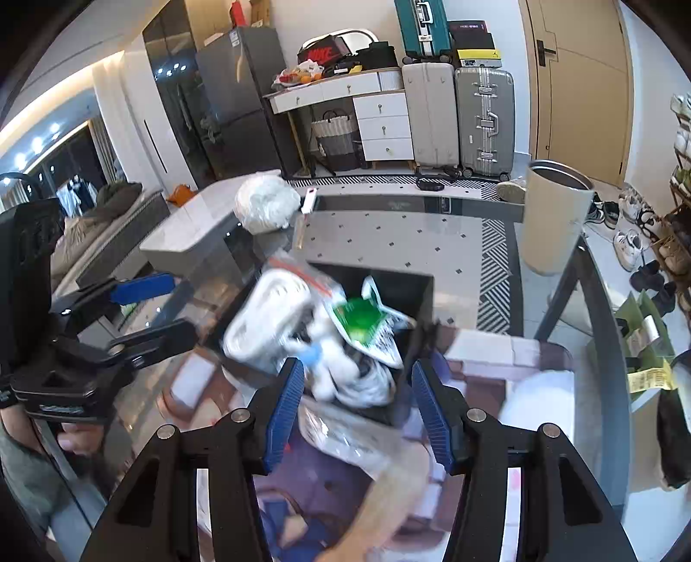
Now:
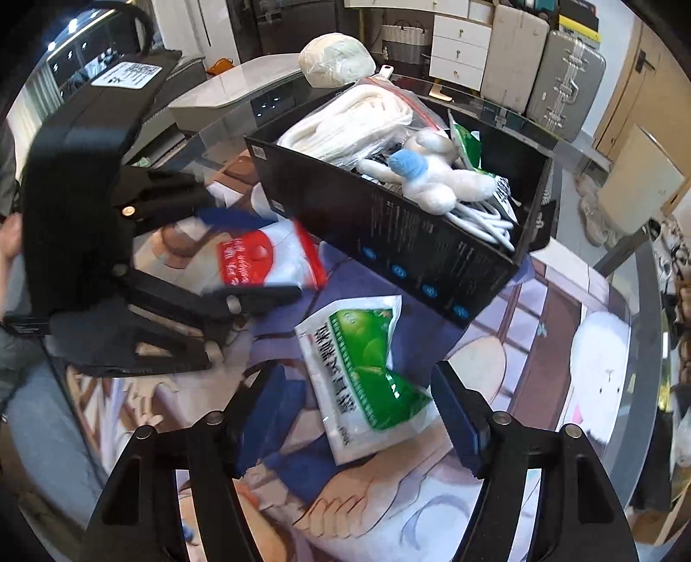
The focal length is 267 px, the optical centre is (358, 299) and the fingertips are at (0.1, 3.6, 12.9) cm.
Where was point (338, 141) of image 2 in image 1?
[260, 338]
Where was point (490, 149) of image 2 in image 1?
[386, 286]
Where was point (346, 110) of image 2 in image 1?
[262, 302]
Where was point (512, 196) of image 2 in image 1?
[409, 318]
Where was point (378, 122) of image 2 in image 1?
[284, 310]
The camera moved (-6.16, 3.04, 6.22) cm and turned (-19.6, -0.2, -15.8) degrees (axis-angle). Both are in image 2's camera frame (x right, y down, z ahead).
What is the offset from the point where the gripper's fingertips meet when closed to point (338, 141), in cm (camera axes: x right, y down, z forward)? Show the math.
Match in image 1: (260, 338)
Lens distortion: too large to triangulate
Depth ≈ 13.7 cm
Right of the camera ≈ -1.2 cm
Down from the camera ≈ -9.3 cm
From the fingertips = (right, down, depth) - fingertips = (-1.2, -9.3, 13.7) - (0.1, 3.6, 12.9) = (-1.3, -12.9, 0.8) cm
Between the fingers? no
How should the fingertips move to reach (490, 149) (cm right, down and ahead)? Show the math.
Match in image 1: (386, 286)
Lens distortion: too large to triangulate
Depth ≈ 15.4 cm
Right of the camera ≈ 9.6 cm
Down from the camera ≈ -10.9 cm
From the fingertips = (right, down, depth) - fingertips = (9.6, -10.9, 15.4) - (0.1, 3.6, 12.9) = (9.5, -14.5, 2.5) cm
Between the fingers? no
